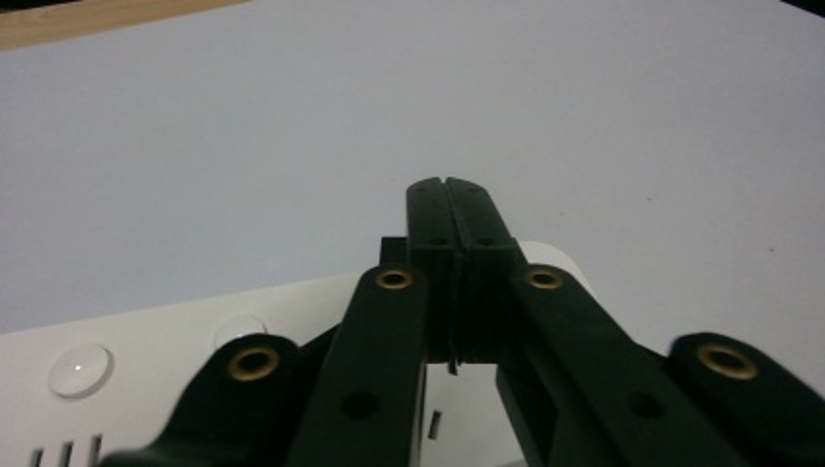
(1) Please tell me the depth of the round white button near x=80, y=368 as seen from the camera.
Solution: It's roughly 114 mm from the lens.
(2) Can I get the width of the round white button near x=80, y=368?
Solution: Roughly 15 mm.
